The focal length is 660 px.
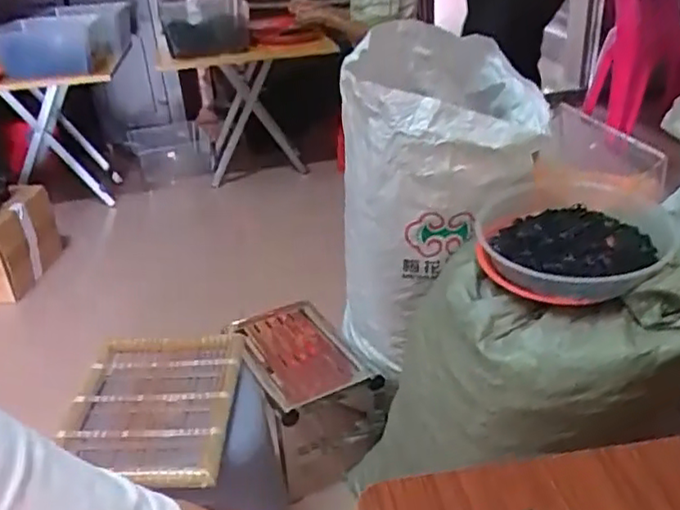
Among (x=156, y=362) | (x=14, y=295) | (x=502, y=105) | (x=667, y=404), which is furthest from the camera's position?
(x=14, y=295)

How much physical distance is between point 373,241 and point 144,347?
1.345 feet

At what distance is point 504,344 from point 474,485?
28.8 centimetres

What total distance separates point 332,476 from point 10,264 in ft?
4.058

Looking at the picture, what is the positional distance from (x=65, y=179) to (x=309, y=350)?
1574mm

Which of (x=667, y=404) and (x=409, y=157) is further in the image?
(x=409, y=157)

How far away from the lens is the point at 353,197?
103.0cm

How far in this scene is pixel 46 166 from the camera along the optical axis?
2.465 metres

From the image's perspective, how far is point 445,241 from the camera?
977 mm

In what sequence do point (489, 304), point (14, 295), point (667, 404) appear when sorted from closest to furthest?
point (667, 404) < point (489, 304) < point (14, 295)

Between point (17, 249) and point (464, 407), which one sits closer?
point (464, 407)

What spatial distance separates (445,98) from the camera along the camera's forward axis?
110.1 cm

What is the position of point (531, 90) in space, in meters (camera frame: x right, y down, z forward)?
(0.305, -0.262, 1.050)

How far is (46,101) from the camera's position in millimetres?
2353

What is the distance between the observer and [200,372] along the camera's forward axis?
3.358 ft

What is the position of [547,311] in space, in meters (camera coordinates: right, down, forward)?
(0.242, 0.066, 0.771)

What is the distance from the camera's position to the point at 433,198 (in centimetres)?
96.8

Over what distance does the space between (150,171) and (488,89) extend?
1.818 metres

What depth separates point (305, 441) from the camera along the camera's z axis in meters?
1.177

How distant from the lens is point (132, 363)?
1.010 meters

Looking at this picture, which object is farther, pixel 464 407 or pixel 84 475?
pixel 464 407

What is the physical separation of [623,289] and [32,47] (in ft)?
7.104

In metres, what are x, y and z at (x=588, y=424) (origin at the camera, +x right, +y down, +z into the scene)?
(0.276, 0.188, 0.731)
